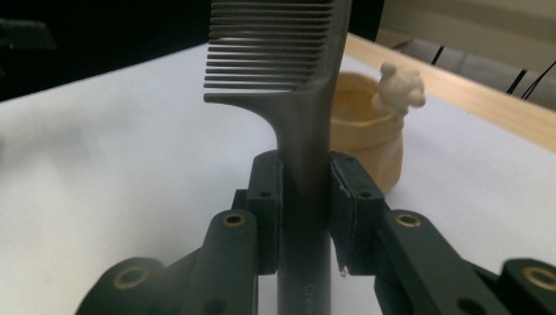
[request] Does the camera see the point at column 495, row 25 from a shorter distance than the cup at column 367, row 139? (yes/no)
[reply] No
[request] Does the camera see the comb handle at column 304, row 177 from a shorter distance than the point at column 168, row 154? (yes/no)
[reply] Yes
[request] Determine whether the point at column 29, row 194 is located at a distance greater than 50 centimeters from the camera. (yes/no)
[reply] No
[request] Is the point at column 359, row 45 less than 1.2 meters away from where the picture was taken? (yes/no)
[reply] Yes
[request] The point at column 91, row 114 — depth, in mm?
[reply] Roughly 371 millimeters from the viewpoint.
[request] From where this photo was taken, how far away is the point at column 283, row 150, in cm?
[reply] 9.0 centimeters.
